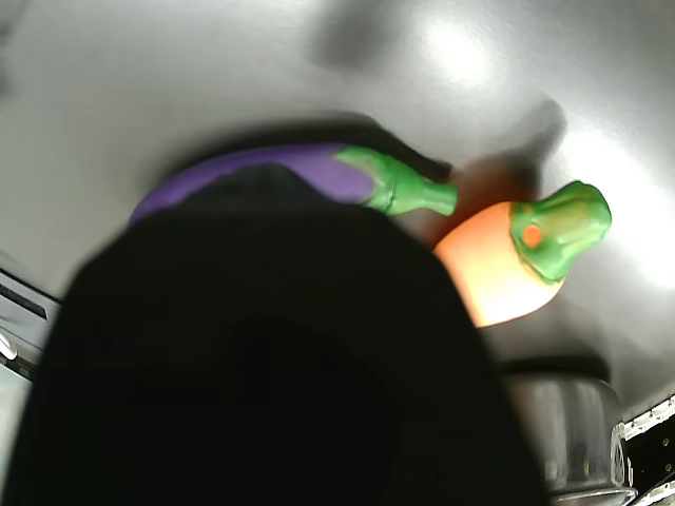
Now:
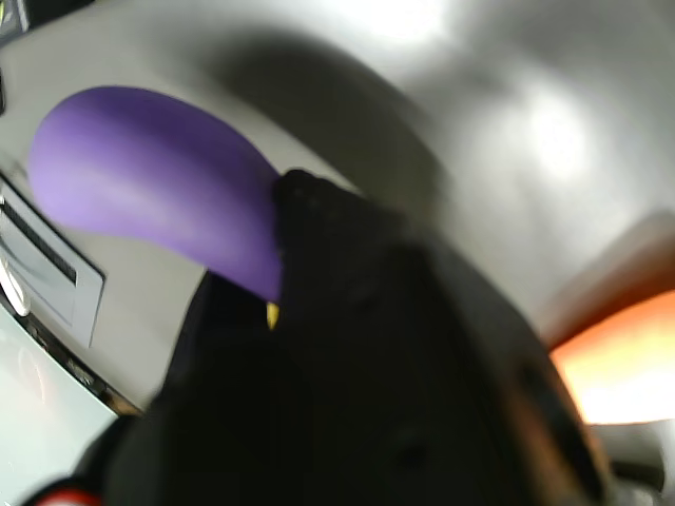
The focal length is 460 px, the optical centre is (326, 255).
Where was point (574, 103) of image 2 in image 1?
[345, 87]
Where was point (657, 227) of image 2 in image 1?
[462, 157]
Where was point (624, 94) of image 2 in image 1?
[387, 65]
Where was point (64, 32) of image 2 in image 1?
out of view
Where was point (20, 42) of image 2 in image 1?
out of view
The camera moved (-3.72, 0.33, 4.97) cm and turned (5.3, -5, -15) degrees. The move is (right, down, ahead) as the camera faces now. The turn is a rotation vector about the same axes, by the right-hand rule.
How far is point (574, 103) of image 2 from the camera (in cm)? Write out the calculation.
Same point in image 1: (345, 87)
Lens distortion: too large to triangulate
Depth by eye ≈ 10.8 cm
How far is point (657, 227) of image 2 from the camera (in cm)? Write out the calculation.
Same point in image 1: (462, 157)
Lens distortion: too large to triangulate
Depth by eye ≈ 11.8 cm
